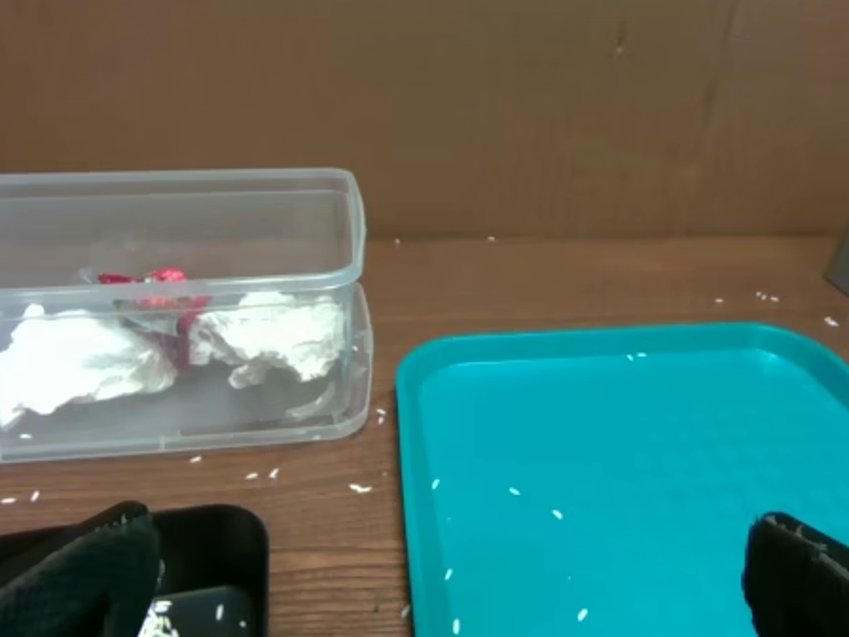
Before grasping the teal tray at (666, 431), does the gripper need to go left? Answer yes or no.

No

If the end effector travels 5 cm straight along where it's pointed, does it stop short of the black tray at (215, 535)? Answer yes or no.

Yes

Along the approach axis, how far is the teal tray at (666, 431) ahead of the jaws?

23.2 cm

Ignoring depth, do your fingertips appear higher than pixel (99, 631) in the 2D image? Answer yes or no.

Yes

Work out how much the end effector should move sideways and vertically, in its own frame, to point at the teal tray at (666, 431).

12.7 cm right, 15.2 cm down

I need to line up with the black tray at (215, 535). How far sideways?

10.0 cm left

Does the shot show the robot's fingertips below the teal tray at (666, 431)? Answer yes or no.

Yes

